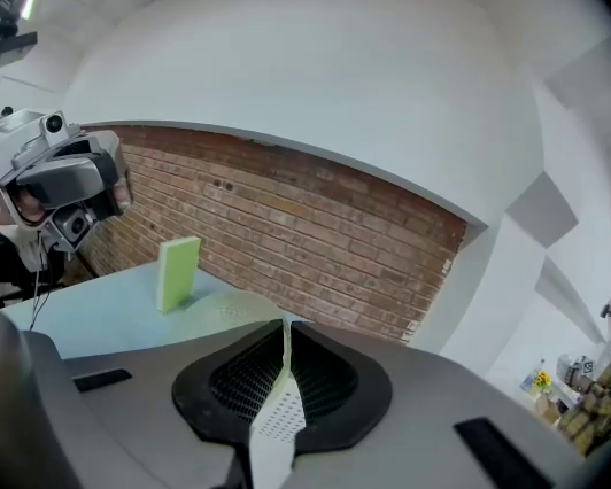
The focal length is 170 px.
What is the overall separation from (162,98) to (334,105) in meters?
0.869

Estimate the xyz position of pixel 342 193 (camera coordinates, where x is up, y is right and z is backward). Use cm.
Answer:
(20.7, 15.5, -68.9)

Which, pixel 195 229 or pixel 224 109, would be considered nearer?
pixel 224 109

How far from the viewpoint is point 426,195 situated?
57.9 cm

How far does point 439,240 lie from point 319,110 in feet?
2.350

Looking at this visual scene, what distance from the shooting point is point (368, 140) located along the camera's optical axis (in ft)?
1.699

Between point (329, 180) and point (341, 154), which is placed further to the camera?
point (329, 180)

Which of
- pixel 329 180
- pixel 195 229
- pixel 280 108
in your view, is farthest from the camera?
pixel 195 229

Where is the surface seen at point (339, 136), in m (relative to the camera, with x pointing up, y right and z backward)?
(0.362, 0.121, -0.523)

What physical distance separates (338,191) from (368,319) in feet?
1.929

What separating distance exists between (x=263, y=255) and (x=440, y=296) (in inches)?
32.91

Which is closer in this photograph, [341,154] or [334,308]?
[341,154]

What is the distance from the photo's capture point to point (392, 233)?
69.4cm

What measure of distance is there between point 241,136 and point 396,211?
0.720 m

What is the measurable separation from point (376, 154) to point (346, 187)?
0.615ft

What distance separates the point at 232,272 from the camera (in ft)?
2.578

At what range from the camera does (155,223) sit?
795 mm

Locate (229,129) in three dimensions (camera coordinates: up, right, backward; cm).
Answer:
(46.3, -29.7, -56.9)

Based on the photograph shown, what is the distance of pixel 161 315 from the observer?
1.411 ft

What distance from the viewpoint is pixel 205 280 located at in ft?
2.399

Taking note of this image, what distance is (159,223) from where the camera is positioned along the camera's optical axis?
793 mm

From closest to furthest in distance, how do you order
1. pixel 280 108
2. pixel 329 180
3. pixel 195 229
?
pixel 280 108 < pixel 329 180 < pixel 195 229

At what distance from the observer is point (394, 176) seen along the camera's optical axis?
542mm
